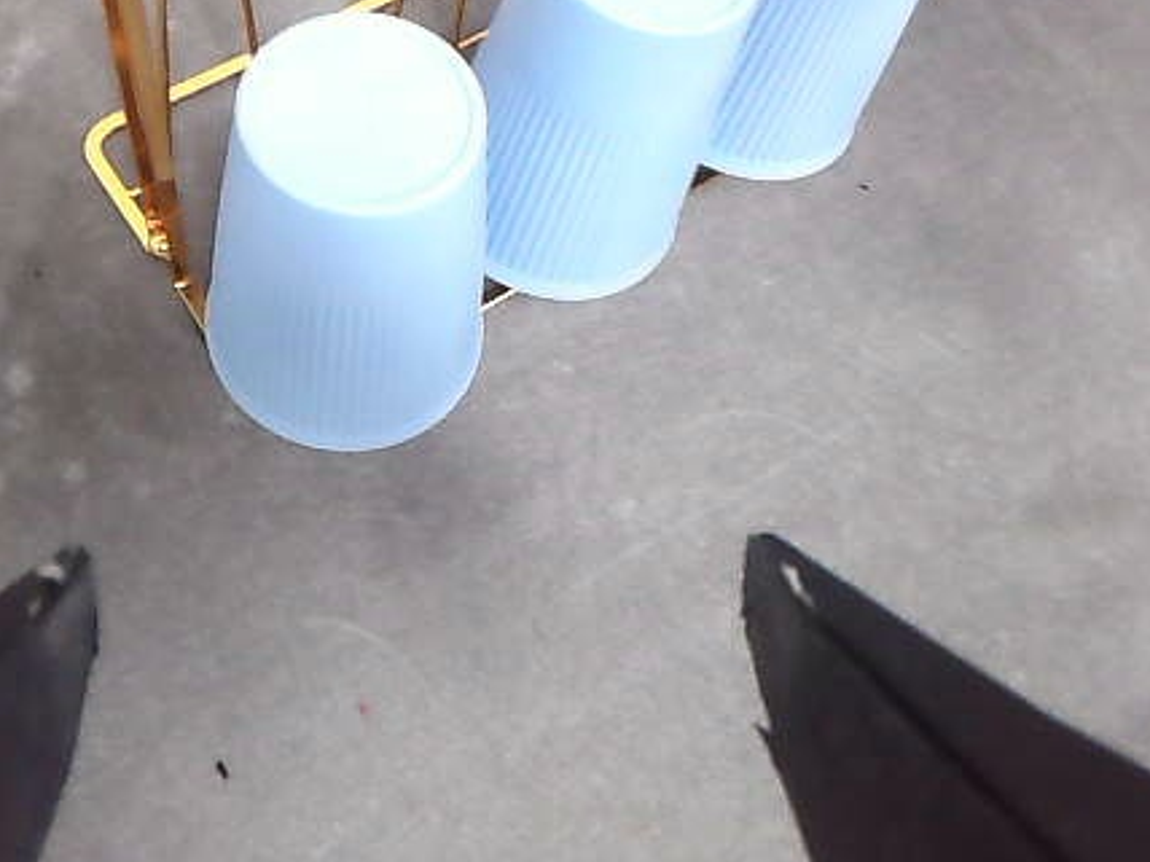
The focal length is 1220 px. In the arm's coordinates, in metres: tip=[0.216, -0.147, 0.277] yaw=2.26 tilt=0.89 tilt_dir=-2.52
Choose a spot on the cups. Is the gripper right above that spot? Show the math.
Cups: pixel (345, 261)
Going straight down, the gripper lands at: (350, 848)
Offset right in the picture: about -0.009 m
Offset up in the picture: about 0.094 m
Picture right, in the arm's axes = (cos(yaw), sin(yaw)) = (cos(2.26), sin(2.26)) = (-0.636, 0.772)
Picture up, in the arm's axes = (-sin(yaw), cos(yaw)) = (-0.772, -0.636)
Move = offset right * picture right + offset up * picture up = -0.009 * (-0.636, 0.772) + 0.094 * (-0.772, -0.636) = (-0.067, -0.067) m
New position = tip + move = (0.216, -0.147) + (-0.067, -0.067) = (0.149, -0.214) m
Distance to move = sqrt((-0.067)^2 + (-0.067)^2) = 0.095 m
Lined up (within 0.02 m)? 0.095 >= 0.02, so no
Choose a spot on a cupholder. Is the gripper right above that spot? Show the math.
Cupholder: pixel (146, 46)
Going straight down, the gripper lands at: (350, 848)
Offset right in the picture: about -0.060 m
Offset up in the picture: about 0.168 m
Picture right, in the arm's axes = (cos(yaw), sin(yaw)) = (cos(2.26), sin(2.26)) = (-0.636, 0.772)
Picture up, in the arm's axes = (-sin(yaw), cos(yaw)) = (-0.772, -0.636)
Move = offset right * picture right + offset up * picture up = -0.060 * (-0.636, 0.772) + 0.168 * (-0.772, -0.636) = (-0.092, -0.153) m
New position = tip + move = (0.216, -0.147) + (-0.092, -0.153) = (0.124, -0.300) m
Distance to move = sqrt((-0.092)^2 + (-0.153)^2) = 0.179 m
Lined up (within 0.02 m)? 0.179 >= 0.02, so no
